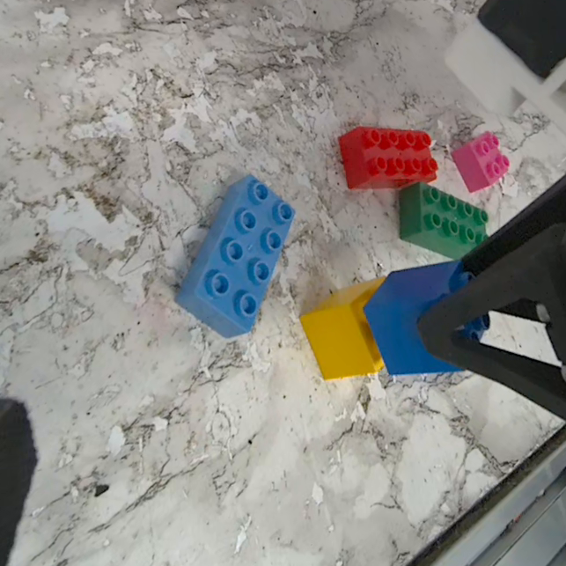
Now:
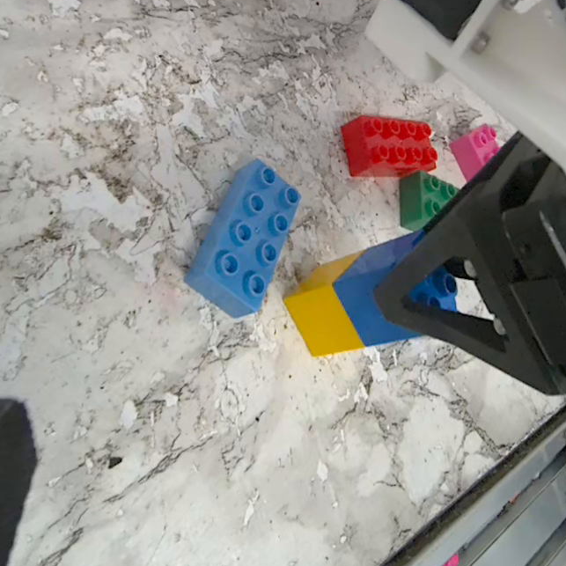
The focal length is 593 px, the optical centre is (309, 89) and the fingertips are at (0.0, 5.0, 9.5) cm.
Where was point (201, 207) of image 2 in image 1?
[193, 224]
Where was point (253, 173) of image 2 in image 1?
[245, 189]
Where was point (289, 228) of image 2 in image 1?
[283, 244]
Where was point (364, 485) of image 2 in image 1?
[361, 507]
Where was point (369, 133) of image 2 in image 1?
[366, 144]
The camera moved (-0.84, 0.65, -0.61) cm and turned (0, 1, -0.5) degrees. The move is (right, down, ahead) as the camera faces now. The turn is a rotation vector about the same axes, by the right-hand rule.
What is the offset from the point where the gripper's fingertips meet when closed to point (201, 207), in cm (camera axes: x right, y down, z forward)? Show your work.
In image 1: (193, 224)
Lens distortion: small
With the camera's turn undone = (193, 224) rotated by (0, -1, 0.5) degrees = (181, 223)
Shift in x = 181 - 201 = -20 px
Pixels from centre = 181 - 309 = -128 px
Depth = (focal length * move right - pixels from centre * move ahead) / shift = (593 * (-0.84) - (-128) * (-0.61)) / (-20) = (-498.12 - 78.08) / (-20) = -576.2 / (-20) = 28.8 cm
Right of the camera ~ -5.2 cm
Down from the camera ~ 5.4 cm
From the fingertips = (right, down, depth) - fingertips = (-5.2, 5.4, 28.8) - (0.0, 5.0, 9.5) = (-5.2, 0.4, 19.3) cm
Would the fingertips close on that exact spot? no
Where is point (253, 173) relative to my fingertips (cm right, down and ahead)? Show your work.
In image 1: (245, 189)
Lens distortion: small
With the camera's turn undone = (245, 189) rotated by (0, -1, 0.5) degrees = (234, 189)
Shift in x = 234 - 253 = -19 px
Pixels from centre = 234 - 309 = -75 px
Depth = (focal length * move right - pixels from centre * move ahead) / shift = (593 * (-0.84) - (-75) * (-0.61)) / (-19) = (-498.12 - 45.75) / (-19) = -543.87 / (-19) = 28.6 cm
Right of the camera ~ -2.7 cm
Down from the camera ~ 3.8 cm
From the fingertips = (right, down, depth) - fingertips = (-2.7, 3.8, 28.6) - (0.0, 5.0, 9.5) = (-2.7, -1.2, 19.1) cm
Would the fingertips close on that exact spot? no
